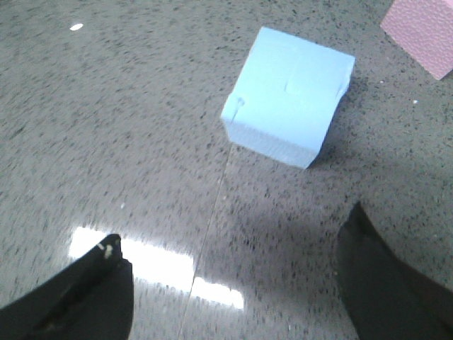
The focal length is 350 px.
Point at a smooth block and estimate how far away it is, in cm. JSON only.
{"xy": [293, 81], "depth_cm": 20.2}
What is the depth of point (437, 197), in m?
0.238
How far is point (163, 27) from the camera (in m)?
0.283
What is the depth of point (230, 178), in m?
0.254
